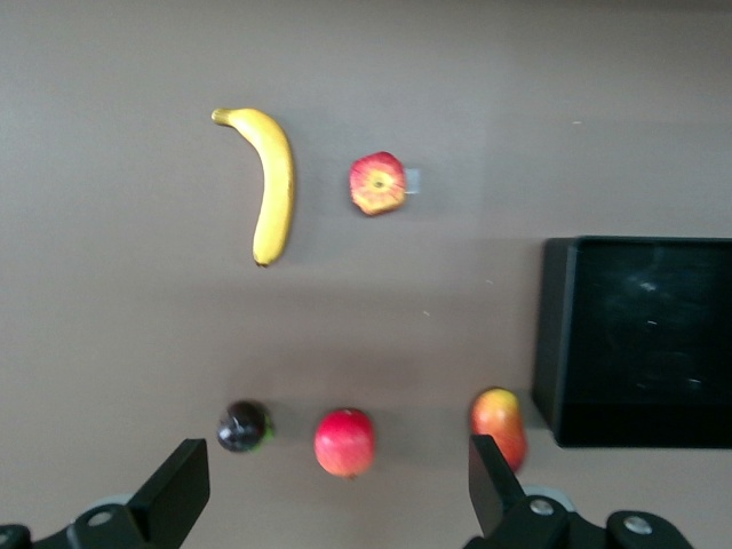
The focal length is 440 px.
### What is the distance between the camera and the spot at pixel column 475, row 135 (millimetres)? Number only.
538

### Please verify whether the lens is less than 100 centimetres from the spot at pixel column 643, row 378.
yes

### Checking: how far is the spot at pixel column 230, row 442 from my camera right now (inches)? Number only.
21.3

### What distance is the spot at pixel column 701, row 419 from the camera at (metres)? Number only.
0.546

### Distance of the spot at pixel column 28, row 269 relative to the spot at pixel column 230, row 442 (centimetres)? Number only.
33.9

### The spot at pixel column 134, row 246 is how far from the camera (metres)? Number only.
0.555

